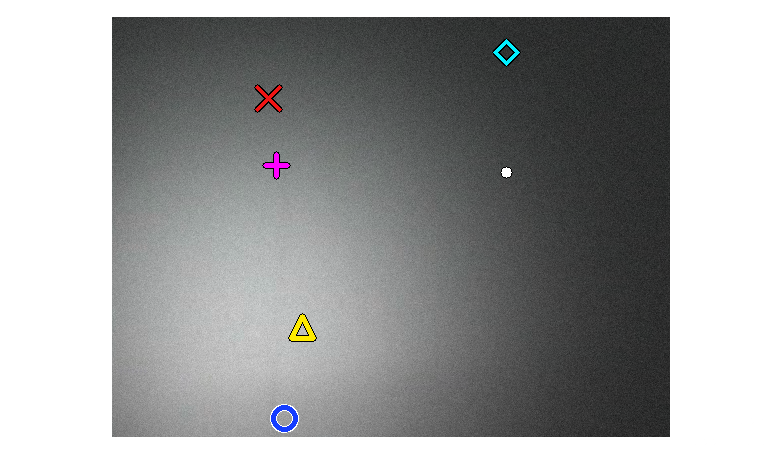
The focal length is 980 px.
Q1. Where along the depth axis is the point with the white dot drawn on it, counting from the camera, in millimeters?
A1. ~250 mm

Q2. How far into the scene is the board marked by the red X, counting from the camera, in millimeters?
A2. ~240 mm

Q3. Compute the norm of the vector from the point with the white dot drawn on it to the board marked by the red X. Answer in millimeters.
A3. ~62 mm

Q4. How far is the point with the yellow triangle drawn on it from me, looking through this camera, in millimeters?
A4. ~259 mm

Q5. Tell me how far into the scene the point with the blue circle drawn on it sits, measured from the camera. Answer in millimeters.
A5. ~265 mm

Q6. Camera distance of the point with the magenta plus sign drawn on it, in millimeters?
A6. ~246 mm

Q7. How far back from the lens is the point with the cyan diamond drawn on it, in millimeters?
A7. ~241 mm

